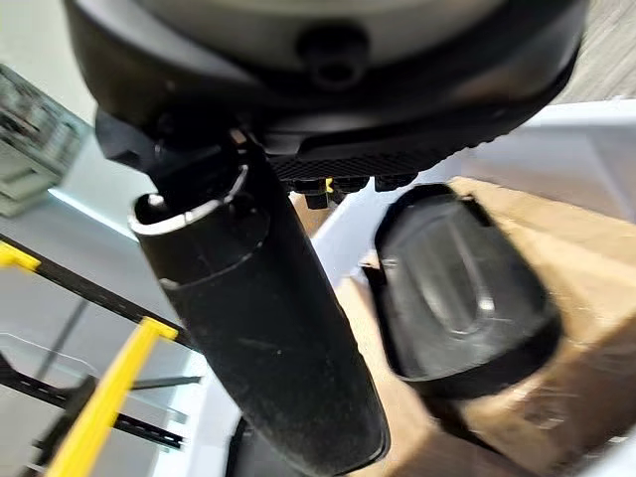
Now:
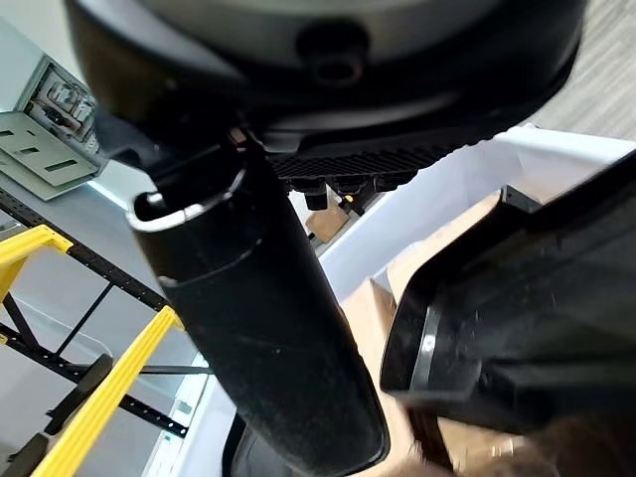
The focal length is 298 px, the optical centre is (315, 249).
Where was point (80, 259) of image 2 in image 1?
[49, 277]
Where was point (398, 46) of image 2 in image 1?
on the gripper
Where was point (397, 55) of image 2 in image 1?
on the gripper
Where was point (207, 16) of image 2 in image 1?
on the gripper
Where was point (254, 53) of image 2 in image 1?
on the gripper
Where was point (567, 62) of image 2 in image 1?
on the gripper
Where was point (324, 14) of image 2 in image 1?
on the gripper
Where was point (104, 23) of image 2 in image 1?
on the gripper
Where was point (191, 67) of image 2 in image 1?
on the gripper
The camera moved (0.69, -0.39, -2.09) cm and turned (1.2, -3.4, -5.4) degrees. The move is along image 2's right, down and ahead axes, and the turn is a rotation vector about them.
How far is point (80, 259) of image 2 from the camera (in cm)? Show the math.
Match in image 1: (49, 277)
Lens distortion: small
With the camera's turn undone = (49, 277) rotated by (-1.2, 3.4, 5.4) degrees = (77, 259)
Disparity in x = 77 − 80 = -3 px, too small to triangulate
Estimated depth ≈ 79.5 cm
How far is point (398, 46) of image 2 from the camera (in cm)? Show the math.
Match in image 1: it moves with the camera, so can't triangulate
Estimated depth ≈ 4.4 cm
